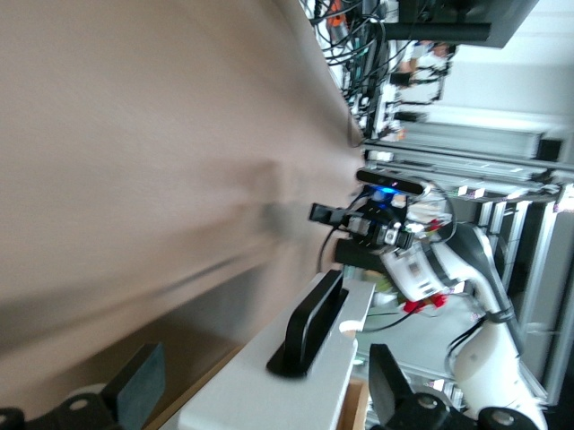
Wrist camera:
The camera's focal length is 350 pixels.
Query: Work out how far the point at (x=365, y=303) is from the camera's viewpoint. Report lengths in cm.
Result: ~45.3 cm
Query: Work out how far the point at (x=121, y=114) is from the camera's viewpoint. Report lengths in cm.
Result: ~24.8 cm
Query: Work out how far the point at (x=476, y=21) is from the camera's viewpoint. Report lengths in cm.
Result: ~86.7 cm
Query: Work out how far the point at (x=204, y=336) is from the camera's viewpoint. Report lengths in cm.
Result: ~43.2 cm
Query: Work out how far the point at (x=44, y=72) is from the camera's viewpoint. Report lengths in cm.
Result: ~19.2 cm
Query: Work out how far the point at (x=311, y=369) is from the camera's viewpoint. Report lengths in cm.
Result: ~27.7 cm
